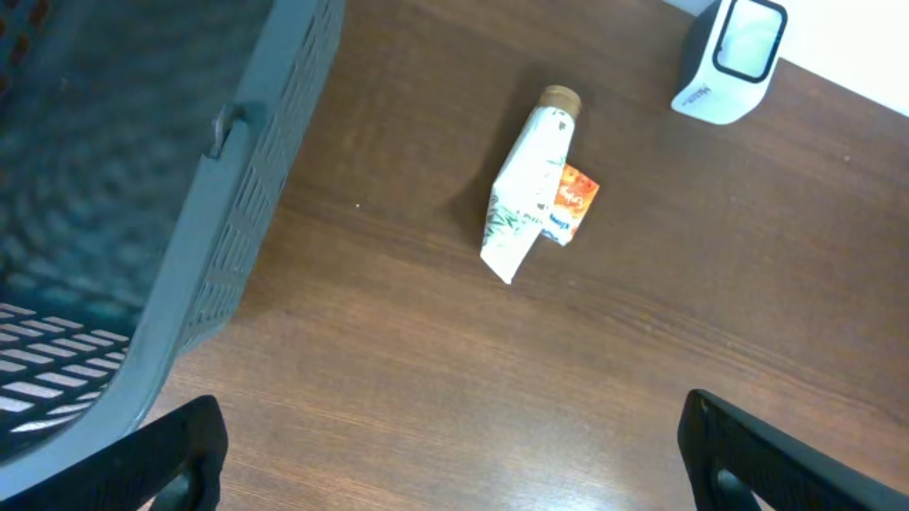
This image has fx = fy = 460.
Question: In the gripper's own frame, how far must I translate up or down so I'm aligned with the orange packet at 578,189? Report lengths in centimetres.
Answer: Down 8.3 centimetres

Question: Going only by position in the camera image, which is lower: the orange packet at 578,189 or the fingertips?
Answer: The fingertips

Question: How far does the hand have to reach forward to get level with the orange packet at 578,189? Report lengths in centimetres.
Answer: ~41.2 centimetres

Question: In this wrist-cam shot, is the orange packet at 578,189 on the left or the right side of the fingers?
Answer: Right

